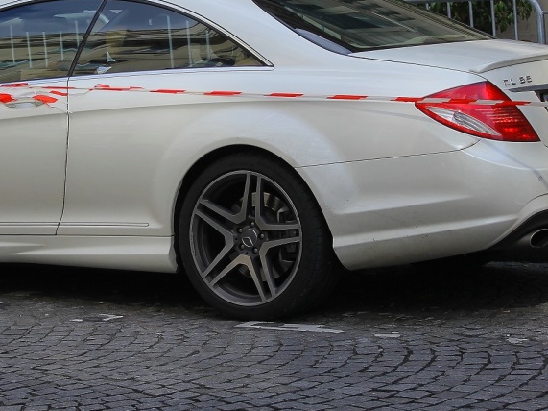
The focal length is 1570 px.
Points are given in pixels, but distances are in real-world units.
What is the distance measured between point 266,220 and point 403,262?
24.2 inches

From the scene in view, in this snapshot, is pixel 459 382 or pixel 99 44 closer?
pixel 459 382

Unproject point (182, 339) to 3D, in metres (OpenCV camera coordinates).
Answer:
(-0.38, 0.56, 6.55)

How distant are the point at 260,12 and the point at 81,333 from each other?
63.4 inches

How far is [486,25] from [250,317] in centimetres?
429

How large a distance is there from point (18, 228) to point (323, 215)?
62.1 inches

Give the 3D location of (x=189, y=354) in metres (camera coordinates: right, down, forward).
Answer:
(-0.34, 0.59, 6.26)

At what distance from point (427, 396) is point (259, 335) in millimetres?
1169

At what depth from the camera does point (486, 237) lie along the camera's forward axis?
641 centimetres

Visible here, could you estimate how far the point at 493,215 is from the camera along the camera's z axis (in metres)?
6.36

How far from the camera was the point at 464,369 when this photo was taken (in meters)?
5.88

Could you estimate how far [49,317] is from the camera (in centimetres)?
713

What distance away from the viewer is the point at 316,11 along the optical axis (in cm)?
712

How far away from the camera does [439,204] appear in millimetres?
6385

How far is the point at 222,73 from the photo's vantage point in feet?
22.3

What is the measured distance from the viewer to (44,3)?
24.1 ft

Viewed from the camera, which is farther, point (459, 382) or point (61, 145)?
point (61, 145)

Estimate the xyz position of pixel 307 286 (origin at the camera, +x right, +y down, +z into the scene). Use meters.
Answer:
(0.14, 0.34, 6.59)

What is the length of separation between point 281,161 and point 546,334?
128 centimetres

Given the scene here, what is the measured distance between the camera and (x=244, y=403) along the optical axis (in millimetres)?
5468
